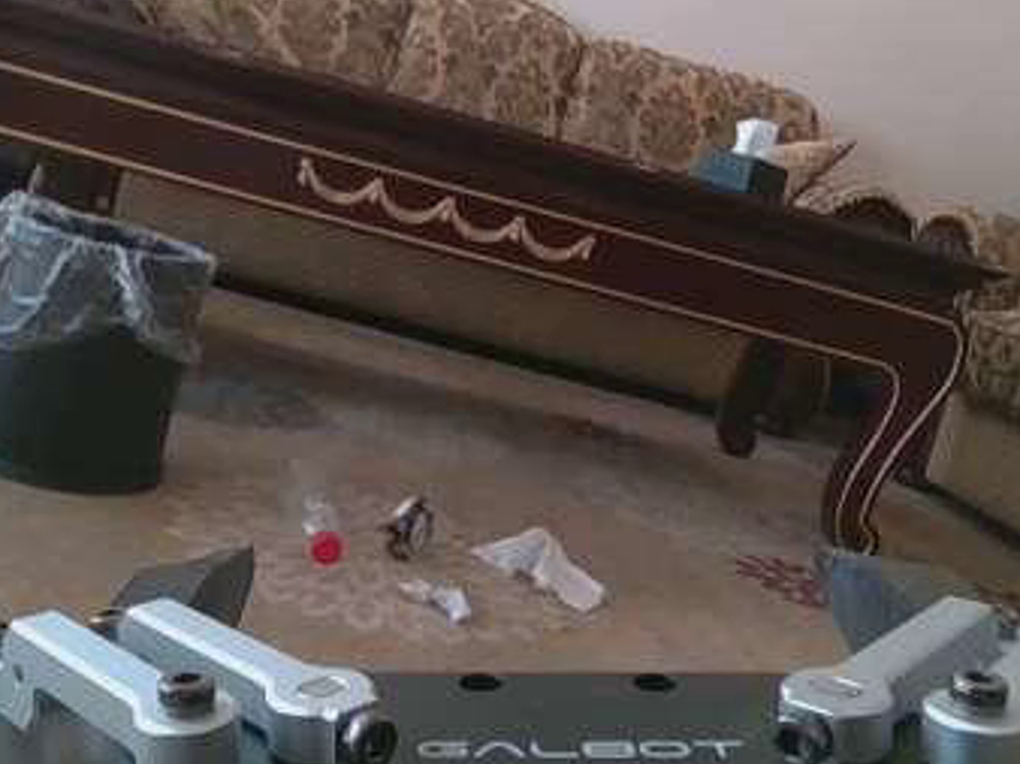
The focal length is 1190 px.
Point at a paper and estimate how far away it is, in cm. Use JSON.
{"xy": [532, 554], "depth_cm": 133.4}
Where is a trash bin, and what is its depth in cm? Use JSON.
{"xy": [76, 306], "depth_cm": 118.1}
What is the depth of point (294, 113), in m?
1.72
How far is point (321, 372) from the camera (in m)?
2.19
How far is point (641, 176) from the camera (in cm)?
170.5
